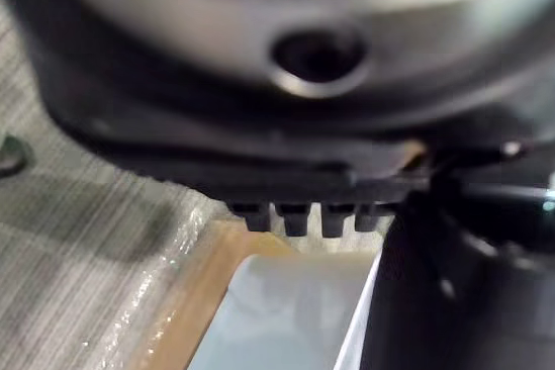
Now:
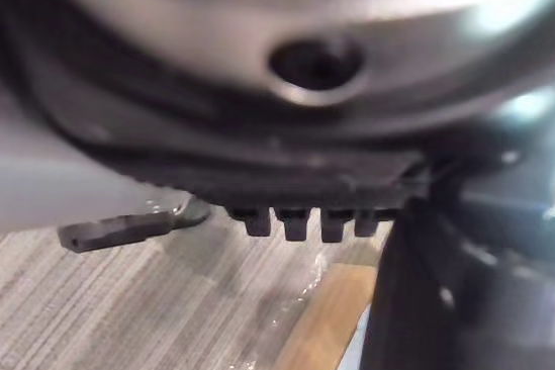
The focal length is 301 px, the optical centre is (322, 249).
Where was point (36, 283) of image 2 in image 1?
out of view
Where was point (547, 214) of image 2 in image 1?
moved
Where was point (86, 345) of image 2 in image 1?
out of view
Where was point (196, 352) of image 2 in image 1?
[32, 332]
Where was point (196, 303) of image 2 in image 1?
[23, 275]
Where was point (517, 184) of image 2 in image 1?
moved
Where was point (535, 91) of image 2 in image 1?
moved
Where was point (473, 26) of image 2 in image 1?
moved
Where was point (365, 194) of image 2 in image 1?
on the gripper
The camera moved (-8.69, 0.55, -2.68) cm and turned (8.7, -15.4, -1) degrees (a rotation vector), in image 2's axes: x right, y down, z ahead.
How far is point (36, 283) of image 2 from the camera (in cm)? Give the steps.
Match in image 1: out of view, so can't triangulate
Estimated depth ≈ 49.6 cm
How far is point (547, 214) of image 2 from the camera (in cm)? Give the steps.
Match in image 1: it moved, so can't triangulate
Estimated depth ≈ 4.9 cm
